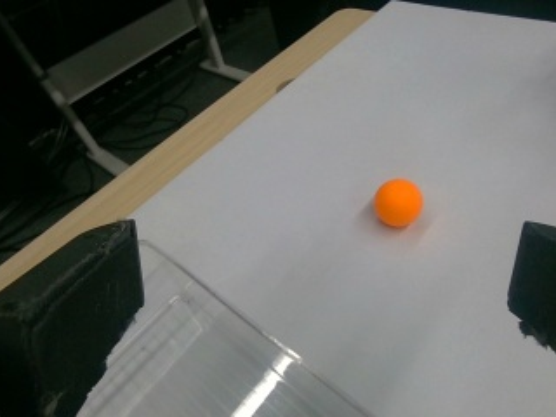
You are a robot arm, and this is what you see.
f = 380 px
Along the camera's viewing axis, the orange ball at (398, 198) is 30.9 centimeters out.
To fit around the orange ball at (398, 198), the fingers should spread 3.9 centimeters.
